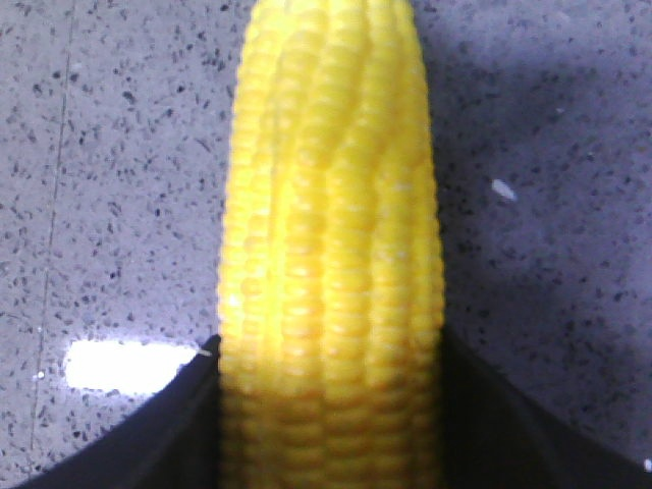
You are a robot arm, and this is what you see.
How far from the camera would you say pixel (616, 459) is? 6.5 cm.
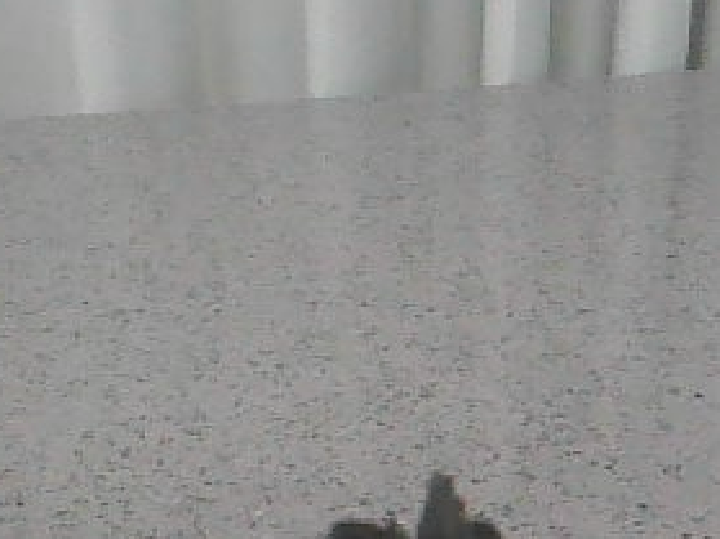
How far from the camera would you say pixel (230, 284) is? 53.6 cm.
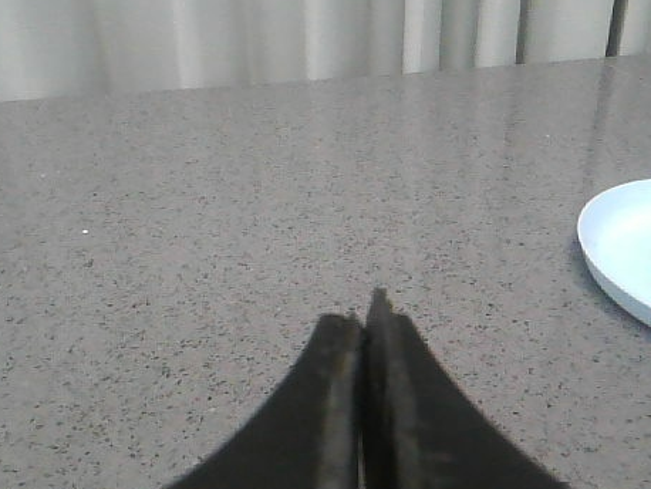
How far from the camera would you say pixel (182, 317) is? 39.4 cm.
